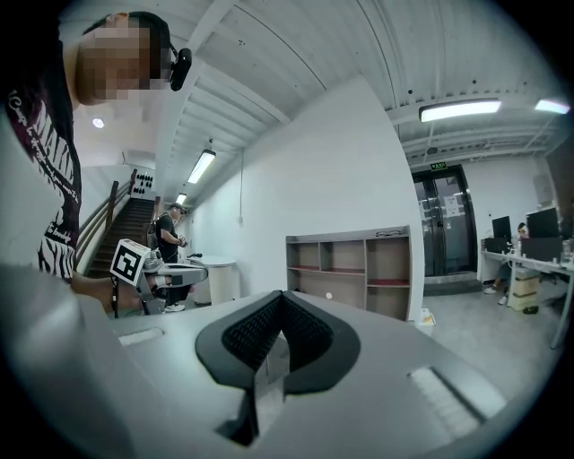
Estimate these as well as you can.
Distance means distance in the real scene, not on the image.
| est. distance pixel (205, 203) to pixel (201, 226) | 0.672 m |
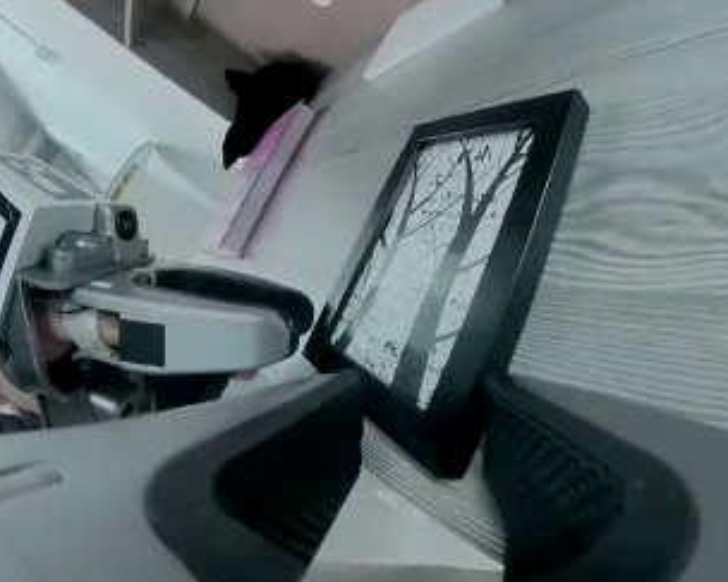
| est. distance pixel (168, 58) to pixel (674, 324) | 0.813 m |
